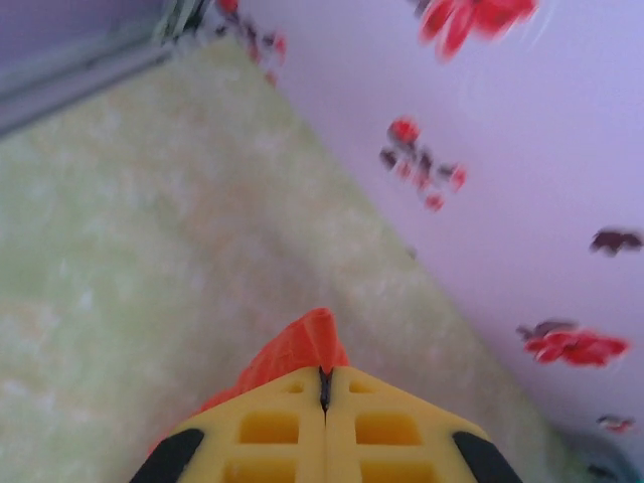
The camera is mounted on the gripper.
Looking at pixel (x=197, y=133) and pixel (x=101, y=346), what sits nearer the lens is pixel (x=101, y=346).
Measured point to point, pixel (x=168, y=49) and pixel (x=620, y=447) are 78.4 centimeters apart.
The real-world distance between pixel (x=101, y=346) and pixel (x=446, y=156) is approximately 36.5 centimeters.
